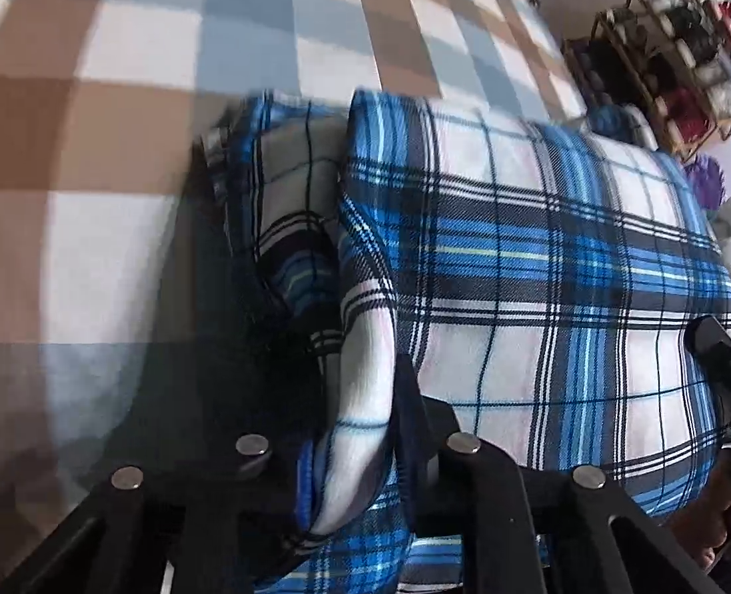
From the camera, how far is the surface at column 238, row 492? Use inches. Answer: 2.7 inches.
From the camera, how far is the surface at column 488, row 426? Use inches. Answer: 5.7 inches.
From the camera, how far is the surface at column 95, row 283? Use inches. Answer: 5.2 inches.
From the camera, how far is the surface at column 366, row 227? Use inches. Answer: 5.0 inches.
From the camera, how far is the surface at column 329, row 174? Use inches. Answer: 5.4 inches.
From the camera, how far is the surface at column 338, row 39? Use inches. Answer: 9.5 inches.
camera to the surface at column 188, row 379 distance pls
Use inches. Answer: 5.8 inches.
